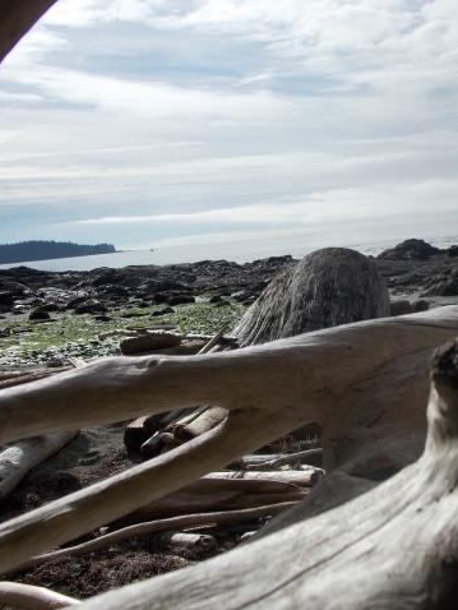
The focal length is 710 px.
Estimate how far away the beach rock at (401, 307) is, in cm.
936.7
